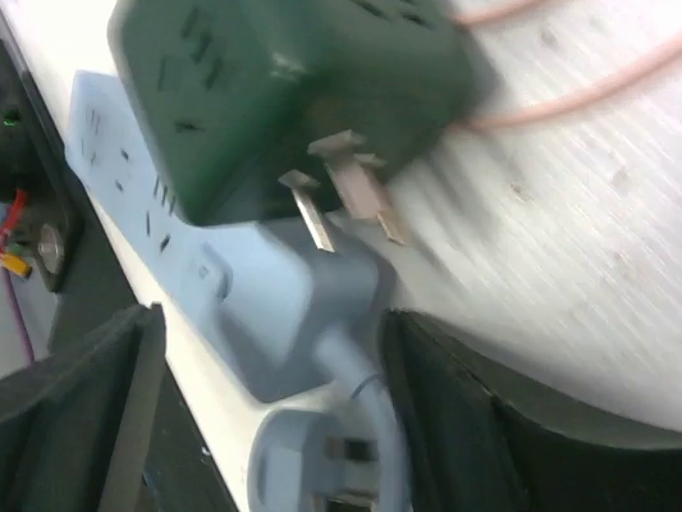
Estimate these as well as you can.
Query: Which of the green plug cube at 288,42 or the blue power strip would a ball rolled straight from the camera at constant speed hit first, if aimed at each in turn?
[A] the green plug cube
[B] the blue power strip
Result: A
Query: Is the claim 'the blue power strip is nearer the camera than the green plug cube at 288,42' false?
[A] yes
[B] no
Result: A
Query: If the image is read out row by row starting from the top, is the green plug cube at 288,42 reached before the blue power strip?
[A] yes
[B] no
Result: A
